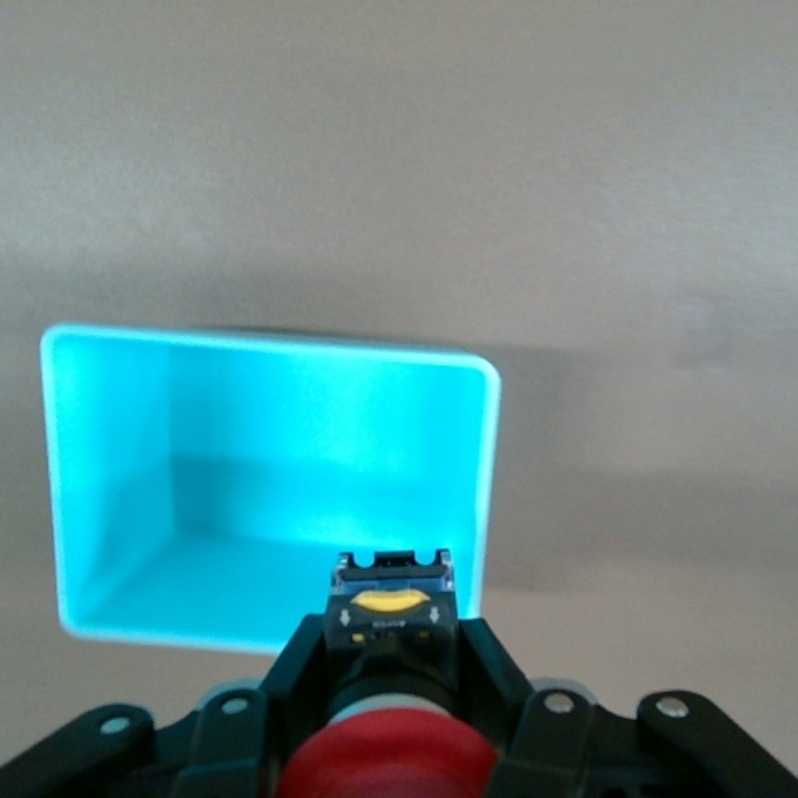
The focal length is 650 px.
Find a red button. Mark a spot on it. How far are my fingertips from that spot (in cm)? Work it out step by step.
Where the fingertips would meet: at (398, 649), depth ≈ 16.4 cm
Red button: at (389, 757), depth ≈ 10.2 cm
Ahead = object depth - fingertip depth = 10.2 - 16.4 = -6.2 cm
Right of the fingertips ≈ 0.3 cm
Down from the fingertips ≈ -0.6 cm
Total distance = sqrt(ahead^2 + right^2 + down^2) = sqrt((-6.2)^2 + 0.3^2 + (-0.6)^2) = 6.2 cm
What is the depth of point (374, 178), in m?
0.255
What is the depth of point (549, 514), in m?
0.284
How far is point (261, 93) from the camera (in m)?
0.249
